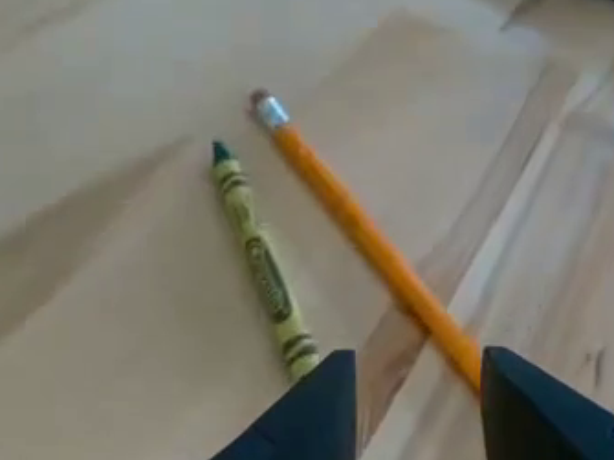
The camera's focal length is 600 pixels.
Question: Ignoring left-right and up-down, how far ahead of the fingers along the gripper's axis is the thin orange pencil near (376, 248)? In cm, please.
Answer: 8.6

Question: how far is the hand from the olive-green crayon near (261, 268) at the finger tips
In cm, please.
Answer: 8.0

